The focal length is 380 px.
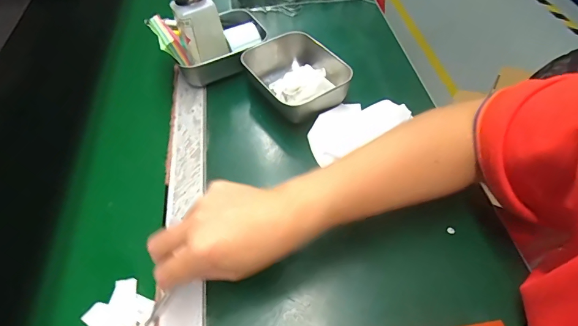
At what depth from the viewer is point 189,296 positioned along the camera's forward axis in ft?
1.135

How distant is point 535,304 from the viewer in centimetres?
27.7

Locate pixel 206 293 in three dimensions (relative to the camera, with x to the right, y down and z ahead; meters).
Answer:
(-0.076, 0.119, 0.347)

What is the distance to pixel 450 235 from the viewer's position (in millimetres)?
374

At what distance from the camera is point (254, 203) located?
0.319m

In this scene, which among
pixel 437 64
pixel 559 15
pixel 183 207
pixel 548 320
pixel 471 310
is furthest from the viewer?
pixel 559 15

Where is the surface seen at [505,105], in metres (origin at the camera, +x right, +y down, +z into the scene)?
(0.173, -0.046, 0.303)

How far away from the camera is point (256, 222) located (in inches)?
12.00

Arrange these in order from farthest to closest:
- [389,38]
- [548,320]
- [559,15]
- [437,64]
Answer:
[559,15] > [437,64] > [389,38] > [548,320]

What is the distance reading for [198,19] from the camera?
1.534 feet

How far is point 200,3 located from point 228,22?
0.338ft

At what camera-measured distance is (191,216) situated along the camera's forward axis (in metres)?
0.304

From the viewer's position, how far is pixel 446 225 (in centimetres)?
38.1

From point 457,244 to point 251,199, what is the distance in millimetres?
205

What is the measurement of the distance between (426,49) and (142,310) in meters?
1.530

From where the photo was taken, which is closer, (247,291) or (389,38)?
(247,291)

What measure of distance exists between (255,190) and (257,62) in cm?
24.8

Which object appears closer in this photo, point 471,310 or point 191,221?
point 191,221

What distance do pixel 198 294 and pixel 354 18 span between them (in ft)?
1.630

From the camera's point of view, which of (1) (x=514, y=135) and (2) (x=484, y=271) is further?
(2) (x=484, y=271)

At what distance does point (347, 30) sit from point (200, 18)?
24.9 centimetres

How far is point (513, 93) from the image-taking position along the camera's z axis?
1.005 ft

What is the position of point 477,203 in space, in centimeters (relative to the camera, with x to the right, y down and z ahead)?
(18.9, 4.1, 38.1)
